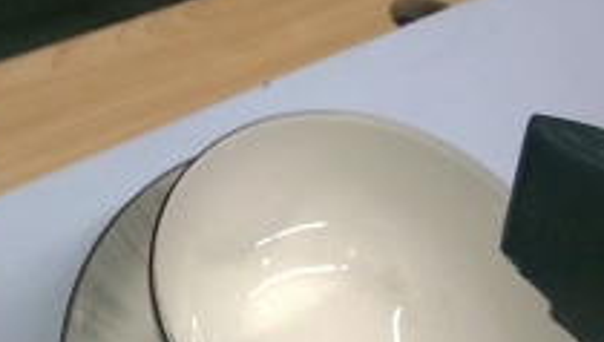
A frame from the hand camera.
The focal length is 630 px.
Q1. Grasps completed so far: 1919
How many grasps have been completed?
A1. 1919 grasps have been completed.

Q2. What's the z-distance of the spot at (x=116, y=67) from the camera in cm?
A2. Approximately 34.2 centimetres.

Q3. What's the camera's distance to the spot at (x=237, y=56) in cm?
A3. I'd say 36.7 centimetres.

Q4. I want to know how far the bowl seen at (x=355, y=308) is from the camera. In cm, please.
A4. Depth: 23.9 centimetres.

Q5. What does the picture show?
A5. A shiny cream-coloured bowl overlaps another round dish on a pale surface beside a strip of wood, with a dark gripper part at the right.

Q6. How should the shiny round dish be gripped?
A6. Gently, by its rim

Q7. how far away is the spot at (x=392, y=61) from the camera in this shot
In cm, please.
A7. Around 35.6 centimetres.

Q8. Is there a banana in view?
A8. No, there isn't

